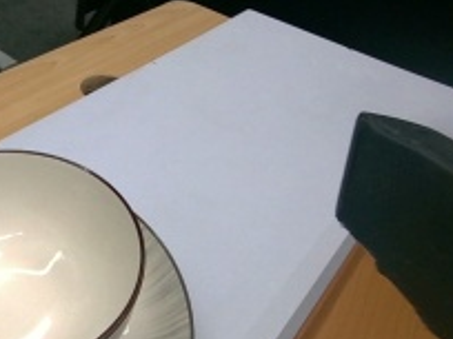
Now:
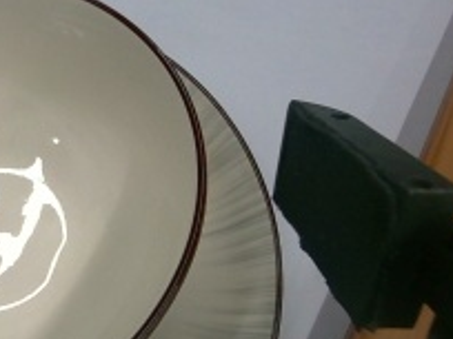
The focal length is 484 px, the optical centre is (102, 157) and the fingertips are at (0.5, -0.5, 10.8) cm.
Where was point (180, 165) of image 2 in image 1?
[131, 273]
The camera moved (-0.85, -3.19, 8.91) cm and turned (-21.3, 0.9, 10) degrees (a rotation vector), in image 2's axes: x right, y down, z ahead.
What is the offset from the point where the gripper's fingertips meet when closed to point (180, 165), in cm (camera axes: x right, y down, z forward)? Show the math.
Match in image 1: (131, 273)
Lens distortion: small
Without the rotation = (131, 273) rotated by (21.3, -0.9, -10) degrees = (127, 85)
Shift in y = 85 - 165 = -80 px
Pixels from centre = 85 - 157 = -72 px
Depth = (focal length × move down - pixels from centre × move ahead) / shift = (484 × (-3.19) - (-72) × 8.91) / (-80) = (-1543.96 - (-641.52)) / (-80) = -902.44 / (-80) = 11.3 cm
Right of the camera = (x - centre x) × depth / focal length = (180 - 102) × 11.3 / 484 = 1.8 cm
Down from the camera = (y - centre y) × depth / focal length = (165 - 157) × 11.3 / 484 = 0.2 cm
Offset = (right, down, depth) - fingertips = (1.8, 0.2, 11.3) - (0.5, -0.5, 10.8) = (1.3, 0.7, 0.5) cm
Would closing now pinch that exact spot? yes
